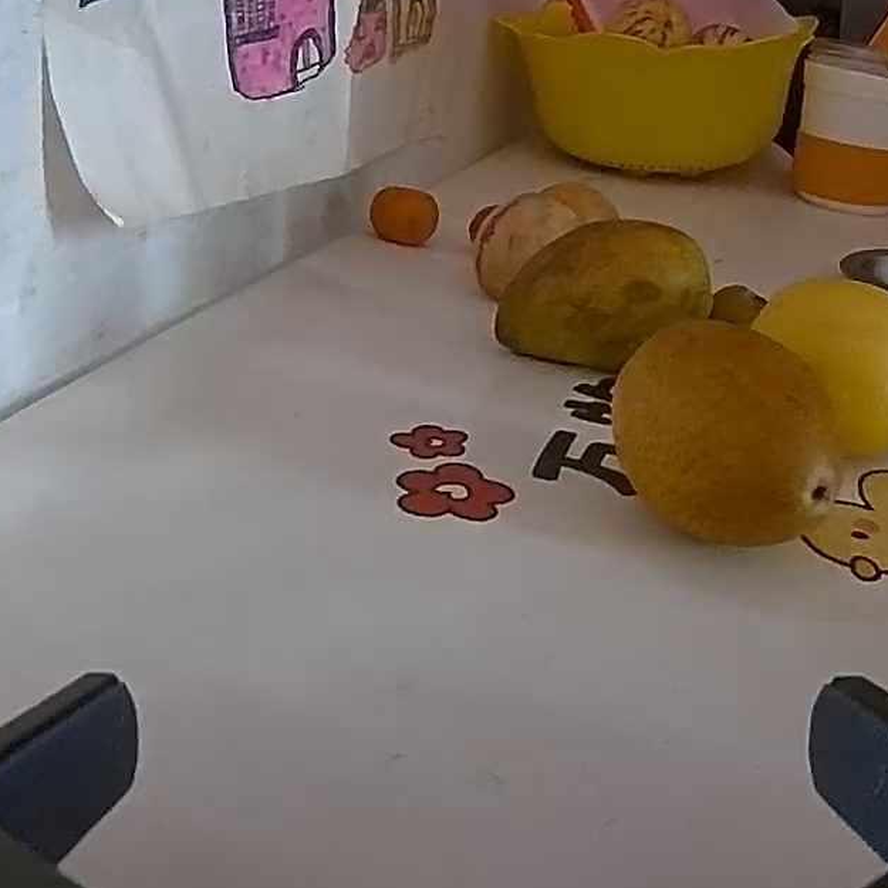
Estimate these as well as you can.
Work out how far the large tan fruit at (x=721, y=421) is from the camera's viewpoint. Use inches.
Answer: Around 9.6 in.
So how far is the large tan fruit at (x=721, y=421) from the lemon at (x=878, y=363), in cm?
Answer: Around 8.3 cm.
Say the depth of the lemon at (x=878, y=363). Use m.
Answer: Around 0.297 m.
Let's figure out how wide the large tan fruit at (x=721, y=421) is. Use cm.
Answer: Around 5.4 cm.
